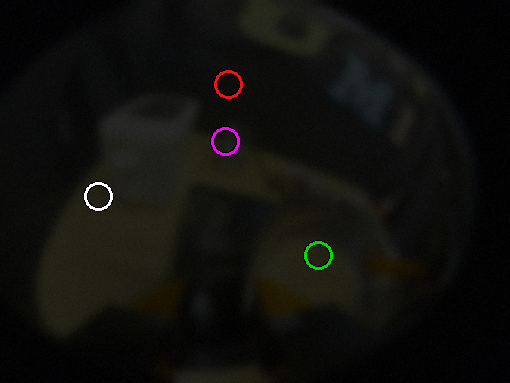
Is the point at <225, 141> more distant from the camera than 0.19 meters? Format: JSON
{"result": true}
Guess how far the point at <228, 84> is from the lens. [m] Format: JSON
{"result_m": 0.457}
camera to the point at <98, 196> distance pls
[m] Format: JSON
{"result_m": 0.246}
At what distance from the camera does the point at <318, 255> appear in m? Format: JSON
{"result_m": 0.232}
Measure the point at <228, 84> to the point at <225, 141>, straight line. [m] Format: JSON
{"result_m": 0.266}
